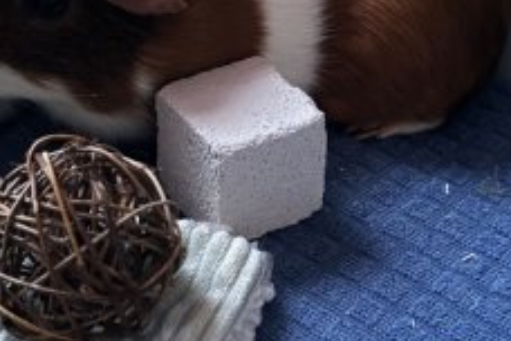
The white foam chew block @ (240, 149) to the wicker ball @ (75, 245), how far? Reply in plain English.
Answer:
Taking depth into account, the white foam chew block @ (240, 149) and the wicker ball @ (75, 245) are 0.080 meters apart.
